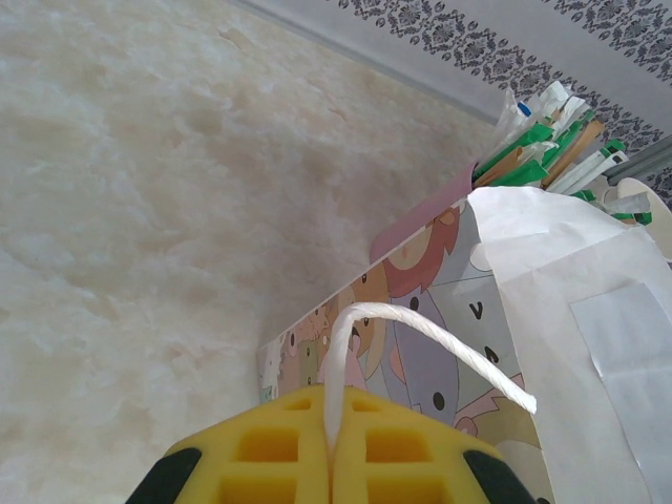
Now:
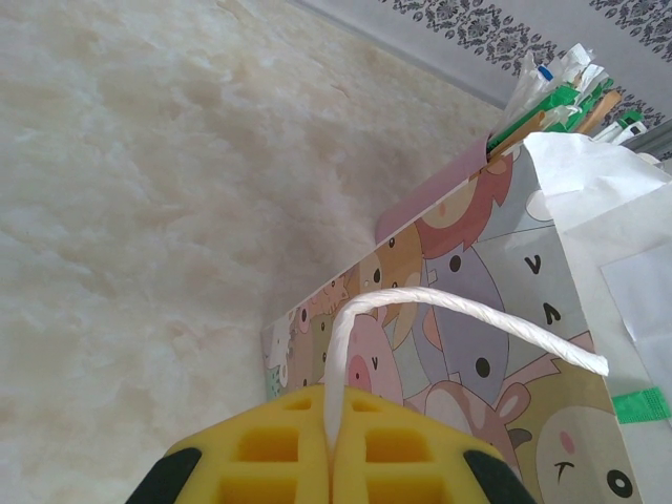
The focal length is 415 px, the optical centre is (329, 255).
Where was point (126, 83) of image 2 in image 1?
[131, 114]
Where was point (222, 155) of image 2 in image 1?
[221, 181]
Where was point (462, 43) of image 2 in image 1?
[459, 65]
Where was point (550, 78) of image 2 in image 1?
[529, 114]
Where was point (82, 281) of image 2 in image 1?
[87, 305]
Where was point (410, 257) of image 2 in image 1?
[381, 296]
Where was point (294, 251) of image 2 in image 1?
[290, 273]
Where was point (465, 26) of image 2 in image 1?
[461, 49]
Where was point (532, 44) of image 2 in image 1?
[528, 65]
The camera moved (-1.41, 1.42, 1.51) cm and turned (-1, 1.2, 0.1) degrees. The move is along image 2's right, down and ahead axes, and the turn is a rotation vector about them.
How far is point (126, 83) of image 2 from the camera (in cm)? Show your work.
Same point in image 1: (131, 114)
Lens distortion: small
With the camera's turn undone = (131, 114) rotated by (1, -1.2, -0.1) degrees = (119, 105)
Parallax in y = 105 - 83 = 22 px
Pixels from centre = 105 - 255 = -150 px
Depth = (focal length * move down - pixels from centre * move ahead) / parallax = (415 * 1.42 - (-150) * 1.51) / 22 = (589.3 - (-226.5)) / 22 = 815.8 / 22 = 37.1 cm
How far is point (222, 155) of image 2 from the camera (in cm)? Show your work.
Same point in image 1: (221, 181)
Lens distortion: small
With the camera's turn undone = (221, 181) rotated by (1, -1.2, -0.1) degrees = (211, 173)
Parallax in y = 173 - 155 = 18 px
Pixels from centre = 173 - 255 = -82 px
Depth = (focal length * move down - pixels from centre * move ahead) / parallax = (415 * 1.42 - (-82) * 1.51) / 18 = (589.3 - (-123.82)) / 18 = 713.12 / 18 = 39.6 cm
